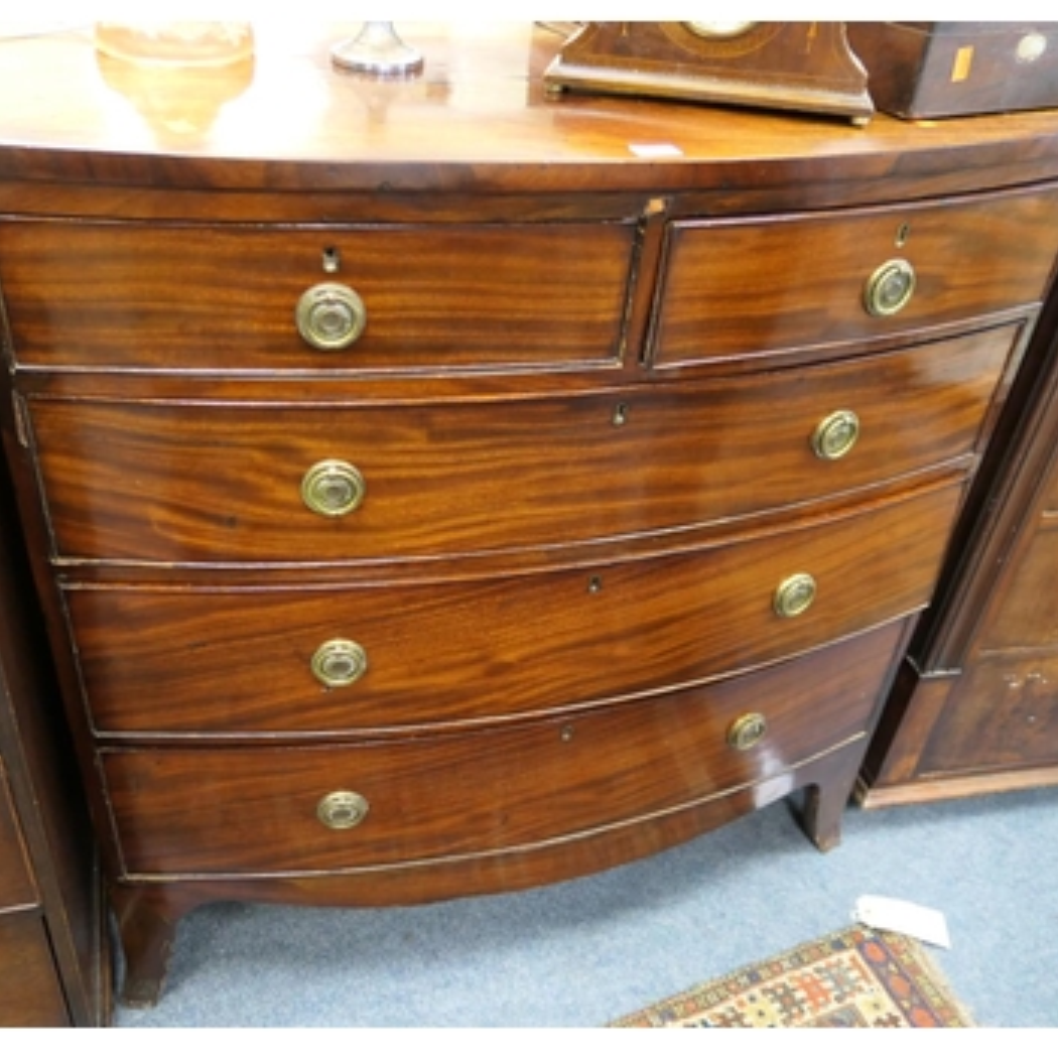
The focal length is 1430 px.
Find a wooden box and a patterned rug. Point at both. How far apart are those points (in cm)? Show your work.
Wooden box: pixel (983, 64), depth ≈ 140.4 cm
Patterned rug: pixel (817, 993), depth ≈ 195.1 cm
Difference in the image plane ≈ 109.1 cm
Depth difference = 195.1 - 140.4 = 54.7 cm
Total distance = √(difference in the image plane² + depth difference²) = √(109.1² + 54.7²) = 122.0 cm
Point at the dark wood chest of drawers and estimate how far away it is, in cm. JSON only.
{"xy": [473, 445], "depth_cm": 139.4}
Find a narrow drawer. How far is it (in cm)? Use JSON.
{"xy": [494, 457], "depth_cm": 140.9}
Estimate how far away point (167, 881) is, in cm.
171.1
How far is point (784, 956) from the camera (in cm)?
200.5
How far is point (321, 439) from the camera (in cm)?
135.7
